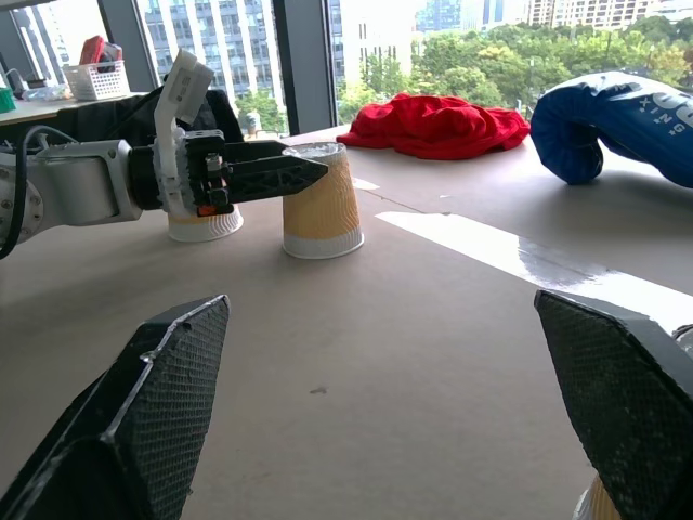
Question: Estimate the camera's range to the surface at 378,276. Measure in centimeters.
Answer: ~32.7 cm.

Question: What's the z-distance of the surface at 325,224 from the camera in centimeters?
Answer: ~34.6 cm.

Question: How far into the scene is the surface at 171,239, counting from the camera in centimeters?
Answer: ~41.9 cm.

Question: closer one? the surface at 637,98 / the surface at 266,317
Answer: The surface at 266,317.

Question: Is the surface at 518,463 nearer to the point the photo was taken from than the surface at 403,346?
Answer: Yes.

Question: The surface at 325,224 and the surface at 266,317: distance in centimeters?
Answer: ~9.5 cm.

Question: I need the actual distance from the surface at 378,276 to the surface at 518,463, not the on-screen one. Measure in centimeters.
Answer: ~16.9 cm.

